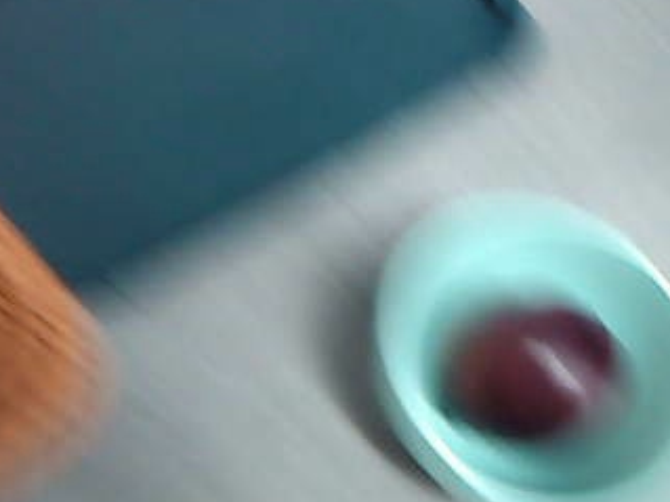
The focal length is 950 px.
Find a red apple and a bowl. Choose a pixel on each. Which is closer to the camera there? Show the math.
Red apple: pixel (532, 368), depth ~ 32.5 cm
Bowl: pixel (490, 253), depth ~ 36.0 cm
Comparison: 32.5 < 36.0
Answer: red apple
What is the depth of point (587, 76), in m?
0.459
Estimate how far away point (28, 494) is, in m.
0.309
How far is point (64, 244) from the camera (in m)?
0.341
